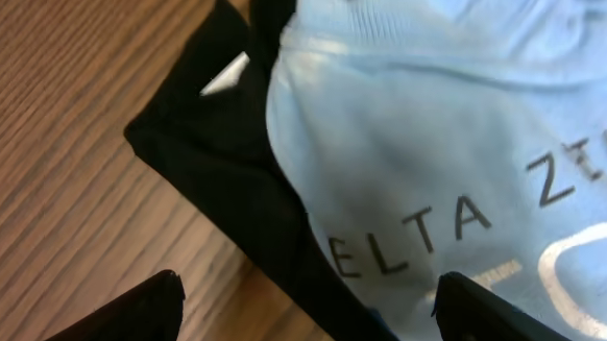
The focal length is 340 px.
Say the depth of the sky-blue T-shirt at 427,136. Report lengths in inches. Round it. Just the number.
5
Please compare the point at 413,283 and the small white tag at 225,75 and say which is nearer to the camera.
point at 413,283
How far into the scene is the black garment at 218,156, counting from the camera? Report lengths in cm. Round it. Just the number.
15
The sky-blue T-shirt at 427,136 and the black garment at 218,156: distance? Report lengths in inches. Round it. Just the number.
3
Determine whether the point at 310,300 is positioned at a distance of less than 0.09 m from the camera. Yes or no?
no
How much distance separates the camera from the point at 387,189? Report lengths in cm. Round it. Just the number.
12
